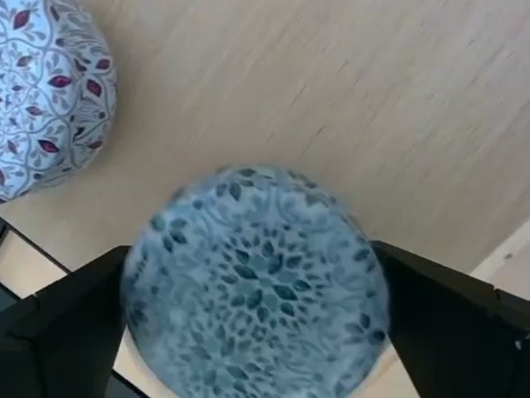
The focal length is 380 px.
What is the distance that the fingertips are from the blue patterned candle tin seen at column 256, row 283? approx. 3.7 centimetres
